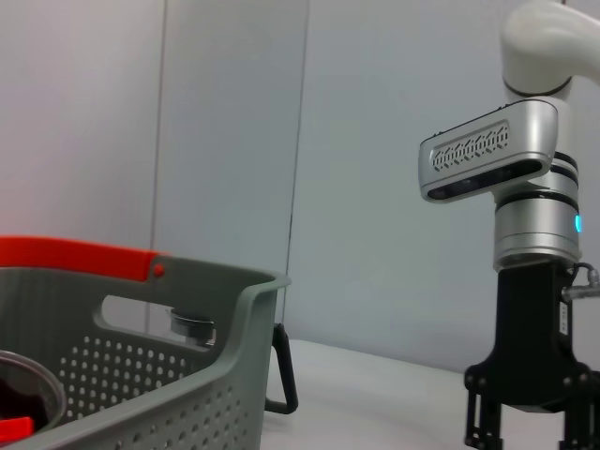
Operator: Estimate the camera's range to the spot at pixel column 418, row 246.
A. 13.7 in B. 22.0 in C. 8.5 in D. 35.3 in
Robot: D. 35.3 in
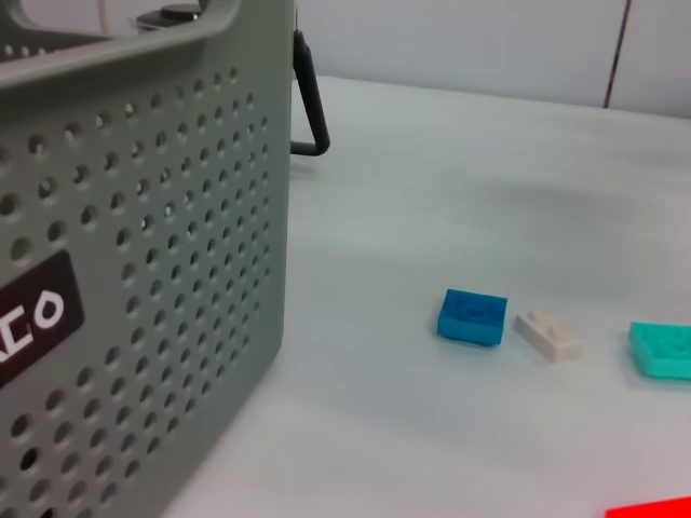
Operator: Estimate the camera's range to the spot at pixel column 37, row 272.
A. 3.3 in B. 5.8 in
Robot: B. 5.8 in
